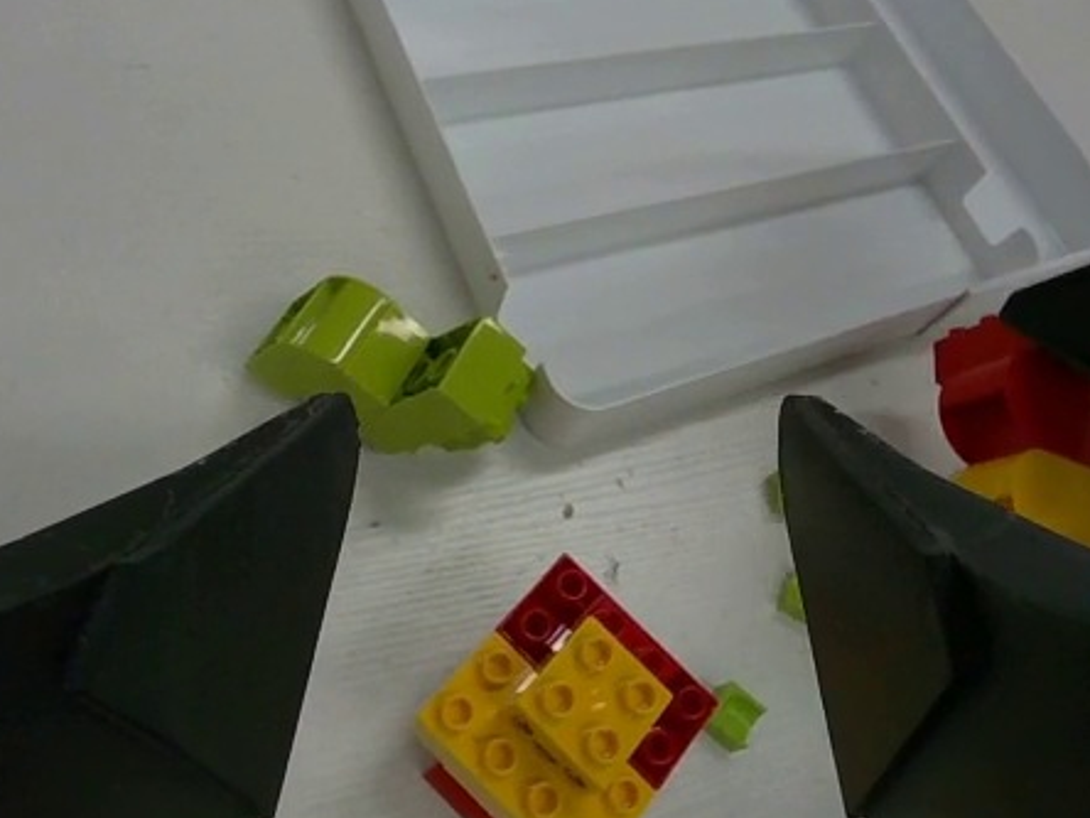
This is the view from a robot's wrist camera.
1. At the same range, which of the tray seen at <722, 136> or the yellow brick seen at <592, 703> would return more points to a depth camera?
the tray
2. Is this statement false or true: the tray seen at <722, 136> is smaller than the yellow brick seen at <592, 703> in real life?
false
